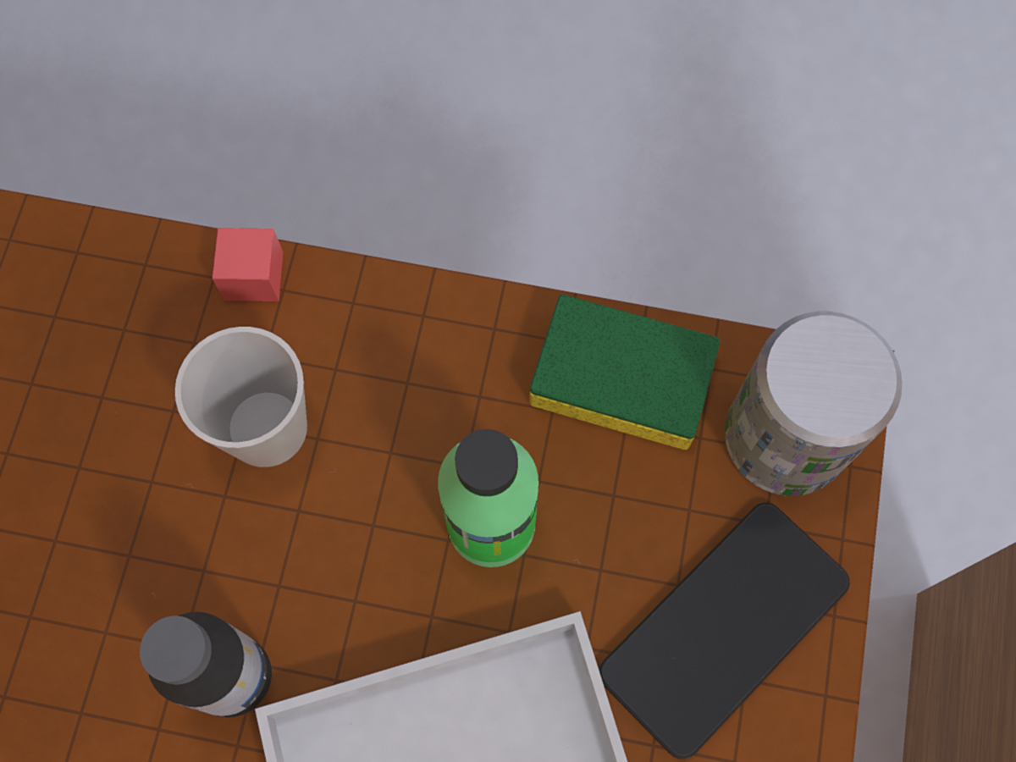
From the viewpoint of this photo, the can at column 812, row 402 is 61.1 centimetres away.
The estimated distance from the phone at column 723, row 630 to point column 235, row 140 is 111.7 centimetres.
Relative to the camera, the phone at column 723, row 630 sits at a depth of 67.4 centimetres.
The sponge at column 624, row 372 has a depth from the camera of 70.3 centimetres.
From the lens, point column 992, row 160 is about 156.3 centimetres away.
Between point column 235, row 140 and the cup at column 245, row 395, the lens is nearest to the cup at column 245, row 395.
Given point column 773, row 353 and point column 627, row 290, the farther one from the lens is point column 627, row 290.
